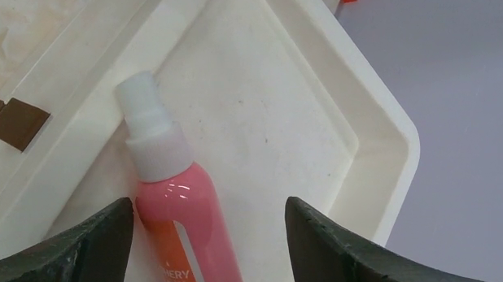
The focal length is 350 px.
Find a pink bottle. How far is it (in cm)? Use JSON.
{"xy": [177, 204], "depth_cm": 13.3}
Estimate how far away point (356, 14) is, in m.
0.629
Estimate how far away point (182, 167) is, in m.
0.136
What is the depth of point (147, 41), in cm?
13.8
